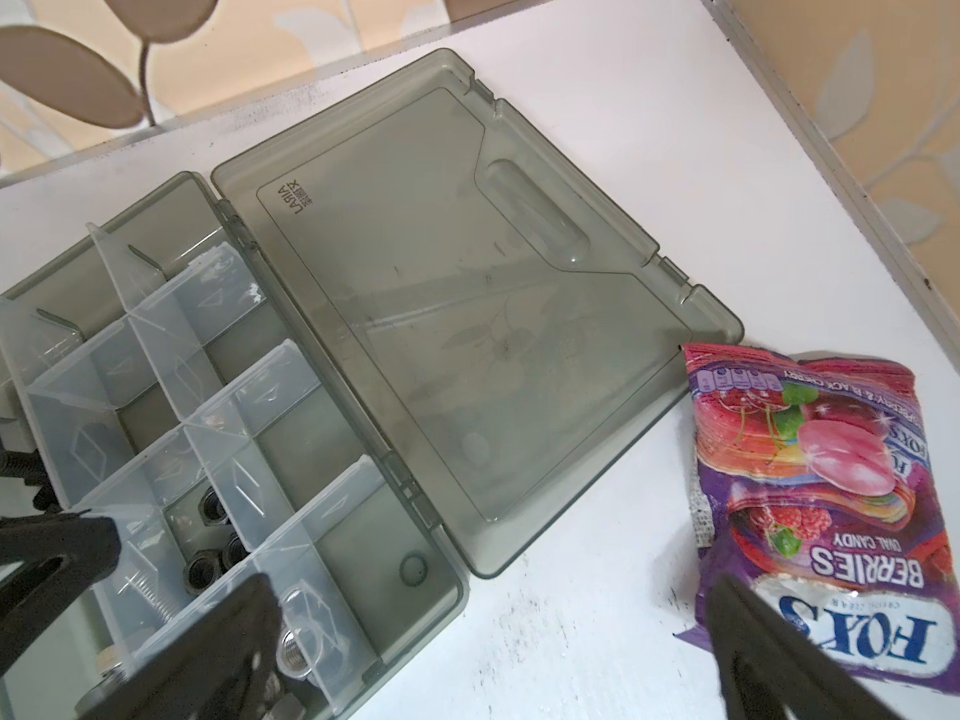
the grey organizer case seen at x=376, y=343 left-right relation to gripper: Left.
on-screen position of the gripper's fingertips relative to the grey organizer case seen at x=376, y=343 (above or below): Below.
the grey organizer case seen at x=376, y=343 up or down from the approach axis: Down.
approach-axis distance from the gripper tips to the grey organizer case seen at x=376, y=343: 0.19 m.
